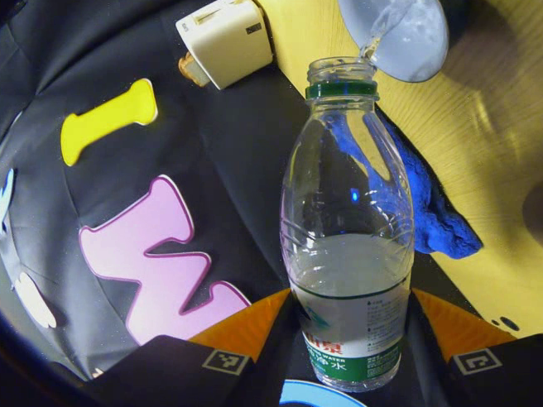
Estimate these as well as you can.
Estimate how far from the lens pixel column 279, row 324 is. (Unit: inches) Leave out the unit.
4.3
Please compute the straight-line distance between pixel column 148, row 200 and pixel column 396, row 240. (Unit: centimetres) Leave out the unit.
50.5
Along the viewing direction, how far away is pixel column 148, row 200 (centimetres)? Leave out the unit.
50.1
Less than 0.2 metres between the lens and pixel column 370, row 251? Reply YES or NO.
YES.
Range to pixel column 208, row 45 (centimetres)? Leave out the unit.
41.8
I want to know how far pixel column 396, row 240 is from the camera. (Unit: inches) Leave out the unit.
3.7
